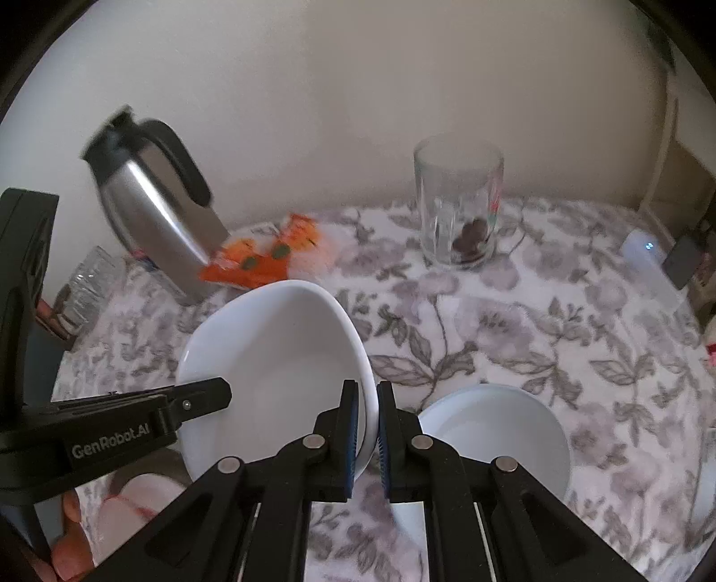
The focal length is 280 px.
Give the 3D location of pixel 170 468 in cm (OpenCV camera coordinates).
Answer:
(-15.2, 12.1, 15.2)

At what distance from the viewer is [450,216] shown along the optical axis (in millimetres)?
209

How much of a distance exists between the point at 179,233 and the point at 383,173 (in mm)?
278

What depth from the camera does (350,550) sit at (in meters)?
0.150

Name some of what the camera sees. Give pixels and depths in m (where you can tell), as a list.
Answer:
- glass mug [456,206]
- steel flask [152,211]: 0.221 m
- white plate [278,354]: 0.164 m
- white bowl [496,430]: 0.161 m

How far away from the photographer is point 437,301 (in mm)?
251

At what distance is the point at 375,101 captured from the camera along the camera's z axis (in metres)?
0.263

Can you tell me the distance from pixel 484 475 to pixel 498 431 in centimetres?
11.6

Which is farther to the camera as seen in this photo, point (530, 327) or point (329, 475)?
point (530, 327)

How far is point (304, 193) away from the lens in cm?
38.0

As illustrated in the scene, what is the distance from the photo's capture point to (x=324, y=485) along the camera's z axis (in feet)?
0.210

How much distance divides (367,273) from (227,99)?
307 millimetres

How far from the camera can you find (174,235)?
0.829 ft

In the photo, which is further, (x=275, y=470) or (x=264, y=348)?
(x=264, y=348)

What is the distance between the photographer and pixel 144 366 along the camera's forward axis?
292 millimetres

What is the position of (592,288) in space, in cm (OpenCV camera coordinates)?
(24.6, -2.8, 21.8)

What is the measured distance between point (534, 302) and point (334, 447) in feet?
0.773

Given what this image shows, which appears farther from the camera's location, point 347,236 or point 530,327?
point 347,236
